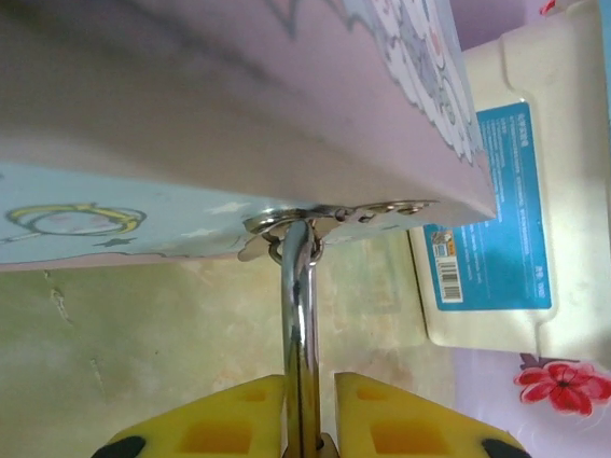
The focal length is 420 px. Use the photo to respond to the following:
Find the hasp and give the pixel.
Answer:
(317,217)

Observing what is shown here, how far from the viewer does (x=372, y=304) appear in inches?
11.82

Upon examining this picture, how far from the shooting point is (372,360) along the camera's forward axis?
0.940 feet

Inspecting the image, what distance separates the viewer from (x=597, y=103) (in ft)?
0.997

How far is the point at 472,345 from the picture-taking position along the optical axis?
1.376 ft

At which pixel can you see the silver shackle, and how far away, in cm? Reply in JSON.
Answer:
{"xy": [301, 322], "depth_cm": 7.9}

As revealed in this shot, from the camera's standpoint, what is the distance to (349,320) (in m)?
0.259

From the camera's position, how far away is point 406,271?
15.86 inches

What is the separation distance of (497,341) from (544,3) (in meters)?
0.409

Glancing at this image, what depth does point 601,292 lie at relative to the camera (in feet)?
1.116

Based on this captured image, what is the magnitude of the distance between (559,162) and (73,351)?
0.356 meters

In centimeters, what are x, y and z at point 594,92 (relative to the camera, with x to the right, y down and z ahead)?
(20.8, -9.9, 30.3)

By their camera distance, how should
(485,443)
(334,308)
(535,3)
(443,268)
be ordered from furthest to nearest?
(535,3) → (443,268) → (334,308) → (485,443)

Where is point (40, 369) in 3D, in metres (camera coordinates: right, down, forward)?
(-0.059, 0.031, 0.093)

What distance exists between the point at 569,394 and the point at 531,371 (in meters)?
0.052

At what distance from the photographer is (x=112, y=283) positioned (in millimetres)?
112

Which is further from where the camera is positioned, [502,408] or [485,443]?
[502,408]

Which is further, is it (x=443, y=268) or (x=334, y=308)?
(x=443, y=268)

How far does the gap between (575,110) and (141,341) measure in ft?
1.111
